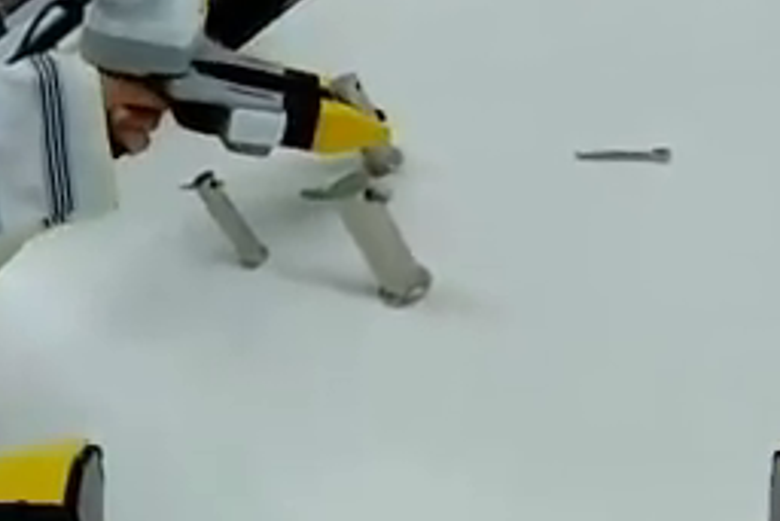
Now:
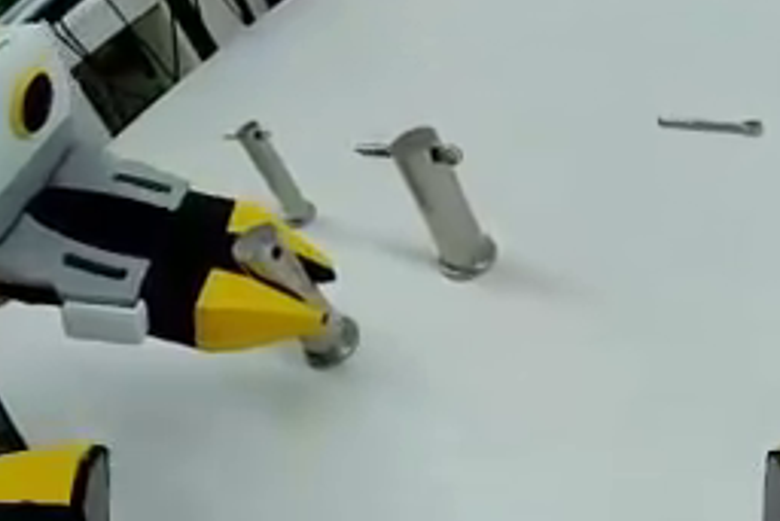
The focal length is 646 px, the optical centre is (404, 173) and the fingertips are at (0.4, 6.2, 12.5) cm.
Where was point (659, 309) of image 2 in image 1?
[579, 322]
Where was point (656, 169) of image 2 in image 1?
[582, 197]
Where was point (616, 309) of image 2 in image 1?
[540, 325]
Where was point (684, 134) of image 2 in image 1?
[603, 165]
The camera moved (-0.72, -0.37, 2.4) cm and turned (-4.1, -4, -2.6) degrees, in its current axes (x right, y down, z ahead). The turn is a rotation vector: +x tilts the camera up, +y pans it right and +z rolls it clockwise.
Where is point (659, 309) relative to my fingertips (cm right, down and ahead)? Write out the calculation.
In image 1: (579, 322)
Lens distortion: too large to triangulate
Estimated depth ≈ 21.7 cm
Right of the camera ≈ 9.2 cm
Down from the camera ≈ 4.9 cm
From the fingertips = (right, down, depth) - fingertips = (9.2, 4.9, 21.7) - (0.4, 6.2, 12.5) = (8.8, -1.3, 9.2) cm
Would closing now pinch that exact spot? no
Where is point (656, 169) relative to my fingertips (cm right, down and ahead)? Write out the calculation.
In image 1: (582, 197)
Lens distortion: too large to triangulate
Estimated depth ≈ 27.4 cm
Right of the camera ≈ 11.3 cm
Down from the camera ≈ -0.2 cm
From the fingertips = (right, down, depth) - fingertips = (11.3, -0.2, 27.4) - (0.4, 6.2, 12.5) = (10.9, -6.4, 14.9) cm
Would closing now pinch that exact spot? no
